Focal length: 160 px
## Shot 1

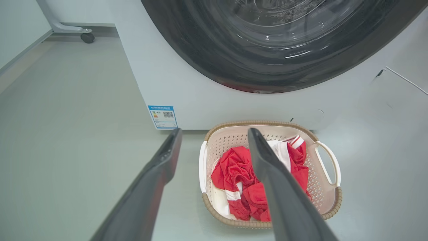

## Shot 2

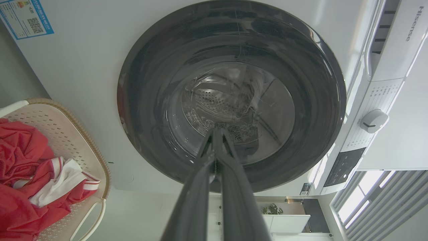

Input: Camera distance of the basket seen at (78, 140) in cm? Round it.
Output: The camera is 38 cm from the basket seen at (78, 140).
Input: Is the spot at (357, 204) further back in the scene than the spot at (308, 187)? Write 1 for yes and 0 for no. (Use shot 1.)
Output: 1
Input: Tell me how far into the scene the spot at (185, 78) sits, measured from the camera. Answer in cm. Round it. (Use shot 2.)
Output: Depth: 36 cm.
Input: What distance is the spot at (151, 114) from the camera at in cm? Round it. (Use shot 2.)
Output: About 38 cm from the camera.
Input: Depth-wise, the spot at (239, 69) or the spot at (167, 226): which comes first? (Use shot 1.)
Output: The spot at (239, 69) is in front.
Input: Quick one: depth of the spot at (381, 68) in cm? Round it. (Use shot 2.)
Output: I'd estimate 30 cm.
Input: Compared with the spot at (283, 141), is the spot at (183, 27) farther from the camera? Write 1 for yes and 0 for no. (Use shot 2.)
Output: 0
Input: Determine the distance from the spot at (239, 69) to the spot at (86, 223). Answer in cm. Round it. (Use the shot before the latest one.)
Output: My estimate is 55 cm.
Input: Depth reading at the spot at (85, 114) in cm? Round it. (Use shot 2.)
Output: The spot at (85, 114) sits about 42 cm away.
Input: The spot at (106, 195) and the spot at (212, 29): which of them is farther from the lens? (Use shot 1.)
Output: Looks like the spot at (106, 195).
